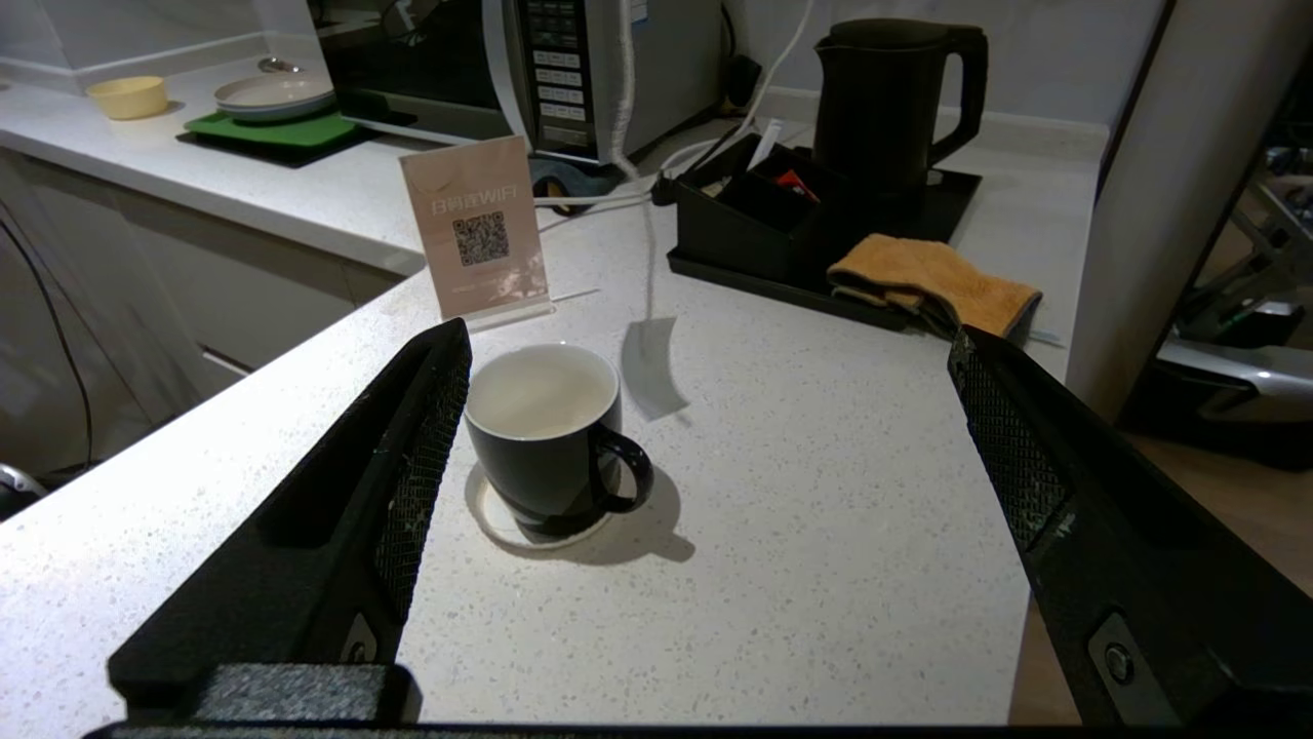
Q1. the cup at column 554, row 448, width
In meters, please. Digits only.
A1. 0.083

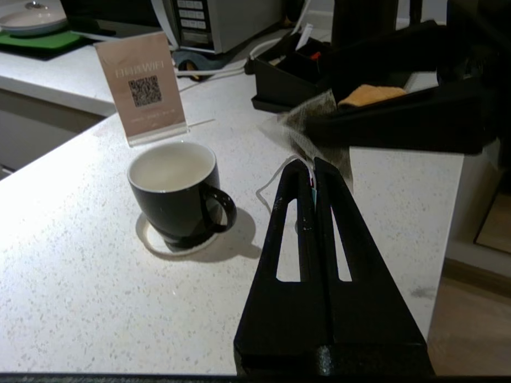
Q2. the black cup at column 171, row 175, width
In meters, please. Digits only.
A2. 0.083

